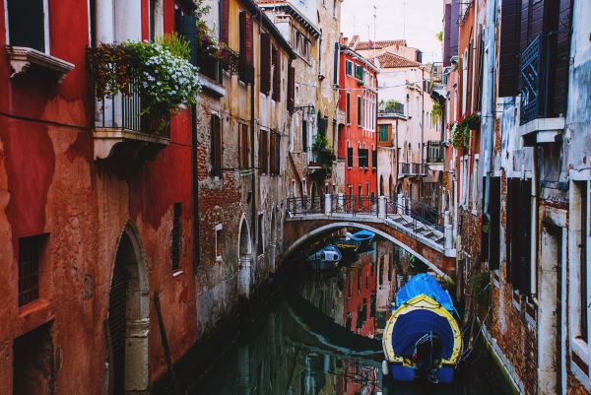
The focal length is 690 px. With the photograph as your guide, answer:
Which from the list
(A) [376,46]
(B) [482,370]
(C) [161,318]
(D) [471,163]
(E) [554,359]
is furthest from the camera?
(A) [376,46]

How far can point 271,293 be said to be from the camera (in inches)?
755

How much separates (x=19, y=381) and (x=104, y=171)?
235cm

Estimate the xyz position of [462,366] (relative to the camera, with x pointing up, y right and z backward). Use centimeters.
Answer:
(-302, 298, -1227)

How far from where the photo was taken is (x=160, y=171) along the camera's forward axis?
31.5 ft

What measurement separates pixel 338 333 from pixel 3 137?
12685 millimetres

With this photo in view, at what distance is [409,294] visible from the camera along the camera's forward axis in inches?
551

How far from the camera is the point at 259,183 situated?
686 inches

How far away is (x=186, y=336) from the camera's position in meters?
11.0

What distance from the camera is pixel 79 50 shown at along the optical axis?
689cm

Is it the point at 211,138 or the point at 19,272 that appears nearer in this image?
the point at 19,272

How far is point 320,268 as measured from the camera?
2503cm

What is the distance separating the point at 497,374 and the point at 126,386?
18.1 ft

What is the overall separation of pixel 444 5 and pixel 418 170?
2144 cm

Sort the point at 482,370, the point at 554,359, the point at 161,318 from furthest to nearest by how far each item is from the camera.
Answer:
the point at 482,370
the point at 161,318
the point at 554,359

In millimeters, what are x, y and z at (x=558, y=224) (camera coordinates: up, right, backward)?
(-266, 2623, -6875)

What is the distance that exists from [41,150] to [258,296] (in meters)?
11.7

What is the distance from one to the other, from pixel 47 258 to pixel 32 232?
45 centimetres

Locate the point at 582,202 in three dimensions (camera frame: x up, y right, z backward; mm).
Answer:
(-44, 2574, -6168)

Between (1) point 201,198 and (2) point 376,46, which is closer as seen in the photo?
(1) point 201,198

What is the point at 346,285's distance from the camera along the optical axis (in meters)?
23.3

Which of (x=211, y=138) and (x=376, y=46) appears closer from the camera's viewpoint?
(x=211, y=138)

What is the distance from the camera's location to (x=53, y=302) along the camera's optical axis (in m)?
6.43
